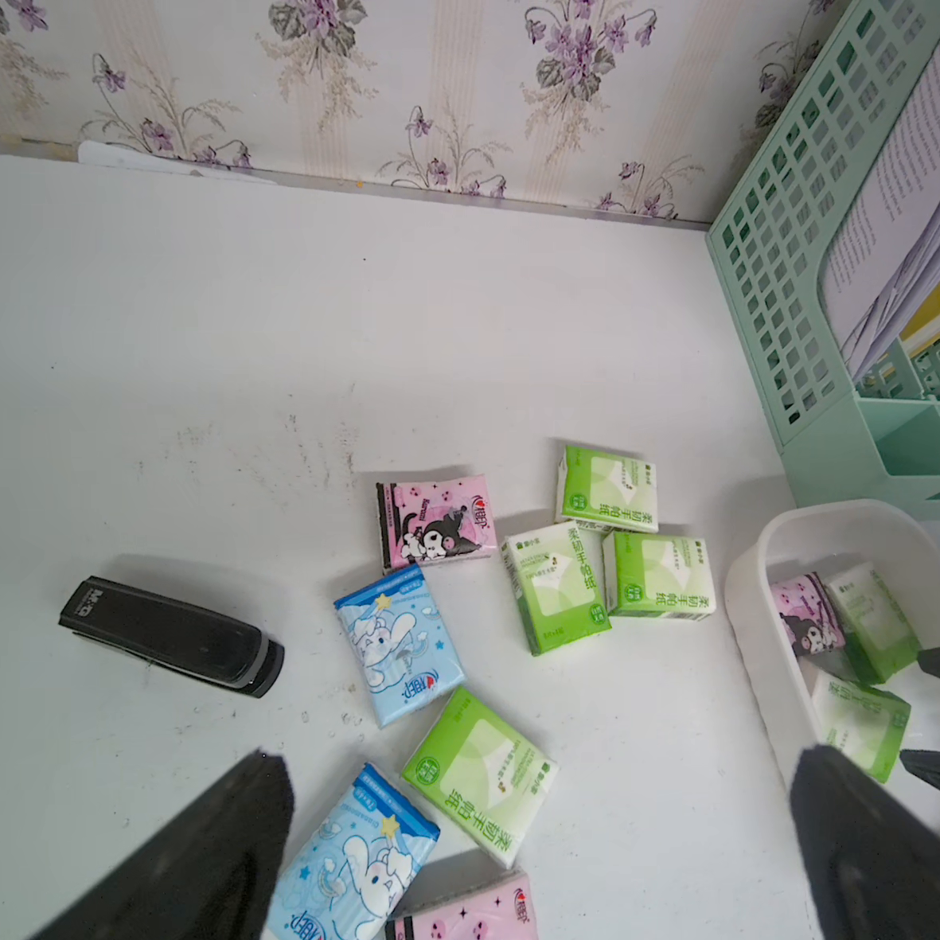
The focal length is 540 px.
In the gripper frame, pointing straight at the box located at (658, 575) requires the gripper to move down.
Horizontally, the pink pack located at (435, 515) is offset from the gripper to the left.
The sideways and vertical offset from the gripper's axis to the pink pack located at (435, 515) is 7.1 cm left and 9.5 cm down.
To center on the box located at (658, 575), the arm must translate right.
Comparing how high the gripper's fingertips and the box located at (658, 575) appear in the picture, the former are lower.
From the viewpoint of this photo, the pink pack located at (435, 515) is 35.1 cm away.
